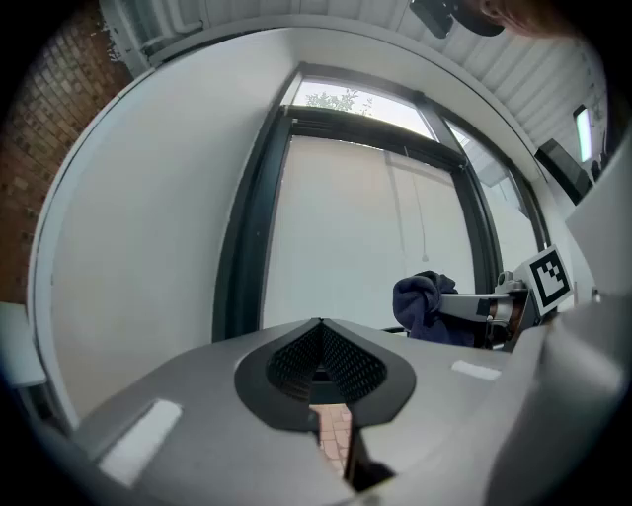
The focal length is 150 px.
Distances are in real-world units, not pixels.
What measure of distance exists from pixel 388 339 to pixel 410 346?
0.013 meters

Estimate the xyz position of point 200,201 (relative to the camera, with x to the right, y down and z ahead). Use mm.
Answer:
(-206, -84, 219)

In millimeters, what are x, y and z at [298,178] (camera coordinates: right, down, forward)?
(-63, -239, 479)

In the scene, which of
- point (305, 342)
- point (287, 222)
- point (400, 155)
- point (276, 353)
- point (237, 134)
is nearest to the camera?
point (276, 353)

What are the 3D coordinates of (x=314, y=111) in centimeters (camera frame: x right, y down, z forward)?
(-1.0, -51.4, 44.0)

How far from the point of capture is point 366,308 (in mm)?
383

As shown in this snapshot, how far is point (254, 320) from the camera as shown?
11.02 inches

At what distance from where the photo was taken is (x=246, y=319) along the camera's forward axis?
0.911ft

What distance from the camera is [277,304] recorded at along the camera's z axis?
14.58 inches

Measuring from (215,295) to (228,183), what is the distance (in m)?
0.249

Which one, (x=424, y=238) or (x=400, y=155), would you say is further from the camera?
(x=400, y=155)

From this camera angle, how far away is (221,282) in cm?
28.3

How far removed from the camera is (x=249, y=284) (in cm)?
29.8

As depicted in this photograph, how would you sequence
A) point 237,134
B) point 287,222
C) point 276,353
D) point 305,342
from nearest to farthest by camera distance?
point 276,353 → point 305,342 → point 237,134 → point 287,222

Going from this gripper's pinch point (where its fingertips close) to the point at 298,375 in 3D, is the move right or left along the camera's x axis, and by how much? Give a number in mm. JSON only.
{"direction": "left", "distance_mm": 20}

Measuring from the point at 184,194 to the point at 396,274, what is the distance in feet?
1.732

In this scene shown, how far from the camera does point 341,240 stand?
16.98 inches

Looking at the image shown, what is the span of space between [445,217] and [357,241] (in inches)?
16.69

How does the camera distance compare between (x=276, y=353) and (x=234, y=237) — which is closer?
(x=276, y=353)

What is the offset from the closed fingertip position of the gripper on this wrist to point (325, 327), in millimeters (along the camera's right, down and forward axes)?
(-2, 2, -13)

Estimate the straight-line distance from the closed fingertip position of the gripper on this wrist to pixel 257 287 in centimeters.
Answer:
23.3

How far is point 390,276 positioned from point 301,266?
262mm

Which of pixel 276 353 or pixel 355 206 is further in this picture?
pixel 355 206

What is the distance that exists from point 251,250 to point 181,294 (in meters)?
0.165

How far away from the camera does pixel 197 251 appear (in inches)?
8.84

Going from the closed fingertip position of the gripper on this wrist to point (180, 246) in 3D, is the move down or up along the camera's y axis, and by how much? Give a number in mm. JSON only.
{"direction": "up", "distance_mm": 56}

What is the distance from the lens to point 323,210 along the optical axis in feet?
1.488
